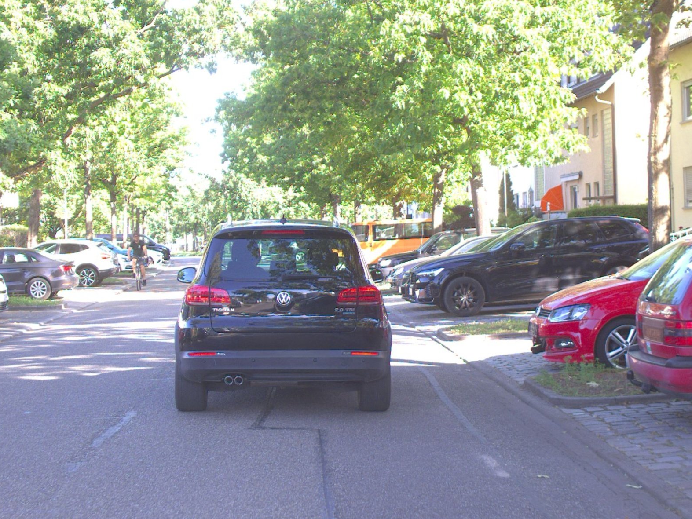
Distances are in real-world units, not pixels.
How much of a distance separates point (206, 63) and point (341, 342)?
3275cm

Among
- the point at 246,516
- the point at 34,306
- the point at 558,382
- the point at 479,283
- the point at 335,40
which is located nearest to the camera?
the point at 246,516

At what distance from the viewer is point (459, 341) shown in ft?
72.9

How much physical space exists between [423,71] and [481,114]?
3438 mm

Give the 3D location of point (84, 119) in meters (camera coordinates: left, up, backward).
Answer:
(9.22, 4.89, -52.91)

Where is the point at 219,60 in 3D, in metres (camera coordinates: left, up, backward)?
(3.93, 6.11, -46.57)

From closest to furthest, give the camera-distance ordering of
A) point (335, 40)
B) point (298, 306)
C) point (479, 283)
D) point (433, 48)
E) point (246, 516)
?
1. point (246, 516)
2. point (298, 306)
3. point (479, 283)
4. point (433, 48)
5. point (335, 40)

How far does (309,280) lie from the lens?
12.0 metres

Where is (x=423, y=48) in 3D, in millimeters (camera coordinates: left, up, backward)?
(-1959, 5299, -38155)

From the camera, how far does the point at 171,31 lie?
4350cm

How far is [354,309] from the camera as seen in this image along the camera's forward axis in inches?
468

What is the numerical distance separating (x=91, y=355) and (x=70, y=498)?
1225 centimetres

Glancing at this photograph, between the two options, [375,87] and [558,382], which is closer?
[558,382]

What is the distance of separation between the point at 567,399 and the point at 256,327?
11.5 feet

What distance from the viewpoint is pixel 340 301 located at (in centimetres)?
1179

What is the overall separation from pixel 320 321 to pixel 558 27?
31451 millimetres

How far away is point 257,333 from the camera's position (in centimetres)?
1183

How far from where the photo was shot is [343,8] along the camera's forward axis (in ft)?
157

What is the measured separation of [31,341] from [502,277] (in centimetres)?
845

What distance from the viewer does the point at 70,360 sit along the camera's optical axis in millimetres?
20715

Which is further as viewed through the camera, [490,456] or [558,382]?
[558,382]

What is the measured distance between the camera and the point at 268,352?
11801 mm

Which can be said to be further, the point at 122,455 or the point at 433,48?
the point at 433,48
